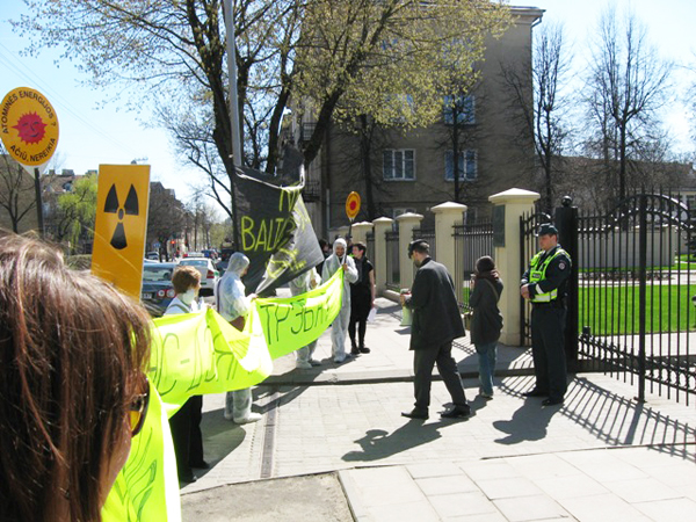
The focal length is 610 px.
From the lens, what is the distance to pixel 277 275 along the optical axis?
678 centimetres

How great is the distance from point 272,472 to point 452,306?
2.66 meters

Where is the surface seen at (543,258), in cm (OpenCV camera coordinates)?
(232, -3, 721)

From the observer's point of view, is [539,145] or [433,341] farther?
[539,145]

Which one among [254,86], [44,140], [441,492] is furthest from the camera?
[254,86]

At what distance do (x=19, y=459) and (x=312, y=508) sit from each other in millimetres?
3869

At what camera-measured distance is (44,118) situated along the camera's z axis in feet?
17.3

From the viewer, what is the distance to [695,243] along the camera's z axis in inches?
251

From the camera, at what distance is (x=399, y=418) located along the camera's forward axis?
6.69 m

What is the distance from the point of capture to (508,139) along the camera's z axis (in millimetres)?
36406

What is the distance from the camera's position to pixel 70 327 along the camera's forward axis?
2.77 ft

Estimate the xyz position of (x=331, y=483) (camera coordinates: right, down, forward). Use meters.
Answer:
(-0.13, 1.76, 4.80)

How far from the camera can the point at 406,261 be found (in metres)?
17.9

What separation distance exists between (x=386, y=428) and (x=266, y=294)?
6.47 feet

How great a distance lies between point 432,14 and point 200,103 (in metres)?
8.98

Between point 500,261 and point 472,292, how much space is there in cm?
328

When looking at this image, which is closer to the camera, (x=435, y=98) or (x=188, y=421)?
(x=188, y=421)

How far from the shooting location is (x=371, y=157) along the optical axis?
34688 millimetres

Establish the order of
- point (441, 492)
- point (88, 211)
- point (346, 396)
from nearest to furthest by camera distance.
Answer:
point (441, 492) < point (346, 396) < point (88, 211)

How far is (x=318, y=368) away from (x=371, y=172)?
1040 inches

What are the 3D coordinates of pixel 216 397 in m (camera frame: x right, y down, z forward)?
(-1.74, 1.80, 8.00)

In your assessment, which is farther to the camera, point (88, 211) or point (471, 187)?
point (88, 211)

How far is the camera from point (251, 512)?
4.32m
